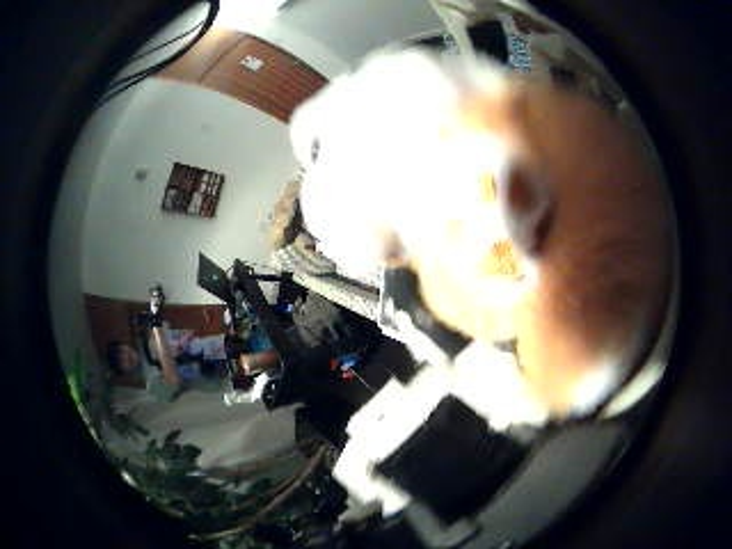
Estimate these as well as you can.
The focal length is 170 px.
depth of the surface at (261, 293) about 97.1cm
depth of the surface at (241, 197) about 180.4cm
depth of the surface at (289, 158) about 211.8cm
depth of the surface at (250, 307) about 79.4cm
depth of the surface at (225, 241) about 178.8cm
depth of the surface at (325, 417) about 112.0cm
